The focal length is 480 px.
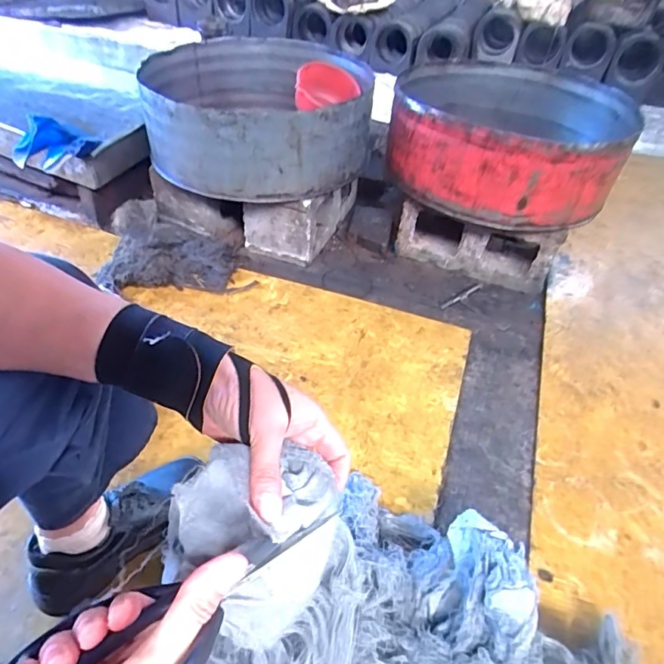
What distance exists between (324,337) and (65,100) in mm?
1294

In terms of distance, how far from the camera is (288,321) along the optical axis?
107.7cm

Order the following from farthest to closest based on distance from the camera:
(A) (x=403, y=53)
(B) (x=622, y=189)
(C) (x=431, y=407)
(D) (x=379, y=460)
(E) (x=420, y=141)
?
(A) (x=403, y=53)
(B) (x=622, y=189)
(E) (x=420, y=141)
(C) (x=431, y=407)
(D) (x=379, y=460)

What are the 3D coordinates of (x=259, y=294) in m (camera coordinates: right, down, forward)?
(-0.172, -0.088, 1.129)

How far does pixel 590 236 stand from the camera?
1.38m

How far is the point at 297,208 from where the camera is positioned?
1.10 m

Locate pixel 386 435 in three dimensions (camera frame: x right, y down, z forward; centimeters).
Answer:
(9.9, 18.8, 86.6)

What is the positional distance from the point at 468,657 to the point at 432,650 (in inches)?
1.49

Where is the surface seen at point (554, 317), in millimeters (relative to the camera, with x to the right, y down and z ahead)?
(516, -34, 1108)

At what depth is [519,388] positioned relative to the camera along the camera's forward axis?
0.96 metres

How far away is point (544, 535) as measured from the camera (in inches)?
29.39

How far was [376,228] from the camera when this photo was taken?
1259 millimetres

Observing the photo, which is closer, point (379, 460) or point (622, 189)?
point (379, 460)

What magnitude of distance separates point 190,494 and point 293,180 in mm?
831

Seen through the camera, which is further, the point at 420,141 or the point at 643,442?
the point at 420,141

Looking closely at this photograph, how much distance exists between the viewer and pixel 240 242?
4.134 feet

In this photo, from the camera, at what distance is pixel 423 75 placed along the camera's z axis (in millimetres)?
1337

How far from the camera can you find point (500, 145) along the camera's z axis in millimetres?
932

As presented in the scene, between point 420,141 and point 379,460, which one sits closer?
point 379,460

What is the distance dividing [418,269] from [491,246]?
0.703 ft

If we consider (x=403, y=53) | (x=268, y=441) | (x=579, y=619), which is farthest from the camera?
(x=403, y=53)

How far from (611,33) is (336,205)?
1.86 meters

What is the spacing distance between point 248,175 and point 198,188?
128 mm
